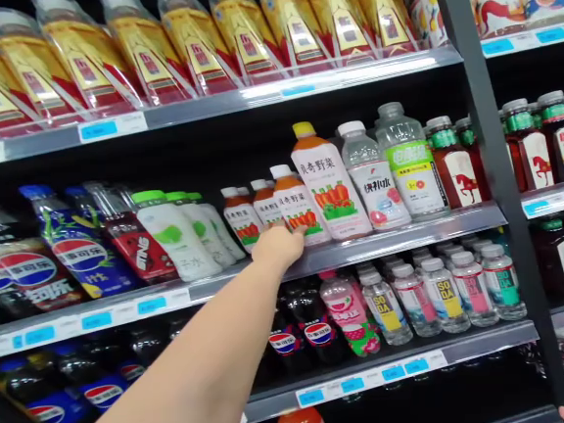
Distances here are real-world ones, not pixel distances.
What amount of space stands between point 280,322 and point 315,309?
7.4cm

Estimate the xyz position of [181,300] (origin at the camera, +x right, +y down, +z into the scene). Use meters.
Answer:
(-0.143, 0.179, 0.530)

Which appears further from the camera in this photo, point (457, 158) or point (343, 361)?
point (343, 361)

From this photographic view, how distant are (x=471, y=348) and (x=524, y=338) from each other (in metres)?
0.104

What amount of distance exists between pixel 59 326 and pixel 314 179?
475 mm

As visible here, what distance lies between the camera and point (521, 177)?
1.512 ft

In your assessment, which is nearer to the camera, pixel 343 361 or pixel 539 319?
pixel 539 319

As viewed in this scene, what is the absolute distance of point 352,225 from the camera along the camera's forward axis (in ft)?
1.665

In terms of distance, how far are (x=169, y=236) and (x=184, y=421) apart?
392 mm

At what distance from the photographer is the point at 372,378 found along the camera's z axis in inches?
19.07

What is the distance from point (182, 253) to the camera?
567 mm

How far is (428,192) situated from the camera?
47.2 centimetres

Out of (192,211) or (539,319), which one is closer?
(539,319)

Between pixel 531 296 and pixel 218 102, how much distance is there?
23.86 inches

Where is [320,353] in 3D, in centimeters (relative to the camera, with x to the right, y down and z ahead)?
(6.2, 35.7, 56.5)

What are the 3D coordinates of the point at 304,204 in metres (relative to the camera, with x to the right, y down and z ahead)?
(0.037, -0.015, 0.537)

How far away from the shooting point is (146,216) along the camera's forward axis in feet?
1.859

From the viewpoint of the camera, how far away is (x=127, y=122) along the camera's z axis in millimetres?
504

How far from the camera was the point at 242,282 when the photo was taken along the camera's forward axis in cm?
35.6

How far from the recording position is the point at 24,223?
641 millimetres

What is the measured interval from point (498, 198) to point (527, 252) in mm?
131
